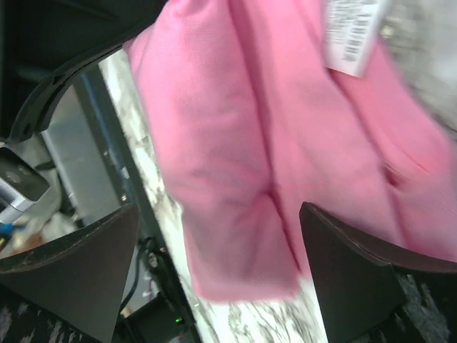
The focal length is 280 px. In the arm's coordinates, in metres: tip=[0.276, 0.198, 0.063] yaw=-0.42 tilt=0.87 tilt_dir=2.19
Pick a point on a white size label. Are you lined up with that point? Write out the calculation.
White size label: at (354, 21)
Going straight down, the gripper lands at: (243, 196)
Gap right in the picture ≈ 0.036 m
Gap up in the picture ≈ 0.087 m
Picture right, in the arm's axes = (cos(yaw), sin(yaw)) = (cos(-0.42), sin(-0.42)) = (0.913, -0.408)
Picture up, in the arm's axes = (-sin(yaw), cos(yaw)) = (0.408, 0.913)
Move = gap right · picture right + gap up · picture up = 0.036 · (0.913, -0.408) + 0.087 · (0.408, 0.913) = (0.068, 0.065) m
Goal = tip + move = (0.276, 0.198) + (0.068, 0.065) = (0.344, 0.263) m
Length of the move = √(0.068² + 0.065²) = 0.094 m
Lined up (within 0.02 m)? 0.094 ≥ 0.02, so no
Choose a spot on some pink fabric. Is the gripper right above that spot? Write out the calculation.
Pink fabric: at (260, 132)
Going straight down, the gripper lands at: (243, 196)
Gap right in the picture ≈ -0.006 m (measured parallel to the ground, though from here the point appears right of the landing spot)
Gap up in the picture ≈ 0.031 m
Picture right, in the arm's axes = (cos(yaw), sin(yaw)) = (cos(-0.42), sin(-0.42)) = (0.913, -0.408)
Picture up, in the arm's axes = (-sin(yaw), cos(yaw)) = (0.408, 0.913)
Move = gap right · picture right + gap up · picture up = -0.006 · (0.913, -0.408) + 0.031 · (0.408, 0.913) = (0.007, 0.031) m
Goal = tip + move = (0.276, 0.198) + (0.007, 0.031) = (0.283, 0.229) m
Length of the move = √(0.007² + 0.031²) = 0.032 m
Lined up (within 0.02 m)? 0.032 ≥ 0.02, so no
